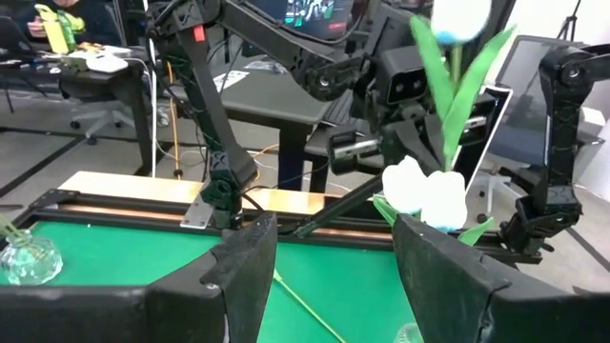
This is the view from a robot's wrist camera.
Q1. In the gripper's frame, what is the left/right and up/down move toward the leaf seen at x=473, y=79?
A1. right: 108 millimetres / up: 45 millimetres

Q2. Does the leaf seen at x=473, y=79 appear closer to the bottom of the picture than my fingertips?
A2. no

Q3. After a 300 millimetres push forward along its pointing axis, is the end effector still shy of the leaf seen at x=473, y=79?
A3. no

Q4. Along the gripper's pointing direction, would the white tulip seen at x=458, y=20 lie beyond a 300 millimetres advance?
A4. no

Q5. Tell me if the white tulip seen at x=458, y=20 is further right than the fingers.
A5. yes

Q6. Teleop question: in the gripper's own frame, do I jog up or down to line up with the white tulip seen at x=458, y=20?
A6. up

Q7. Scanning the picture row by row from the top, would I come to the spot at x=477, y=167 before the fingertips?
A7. yes

